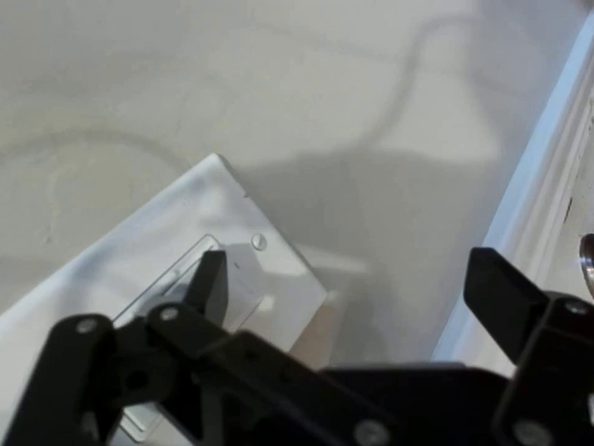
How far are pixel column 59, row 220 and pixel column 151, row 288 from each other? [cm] 3.8 centimeters
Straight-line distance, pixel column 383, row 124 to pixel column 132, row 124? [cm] 15.2 centimeters
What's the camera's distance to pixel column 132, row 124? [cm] 17.0 centimeters
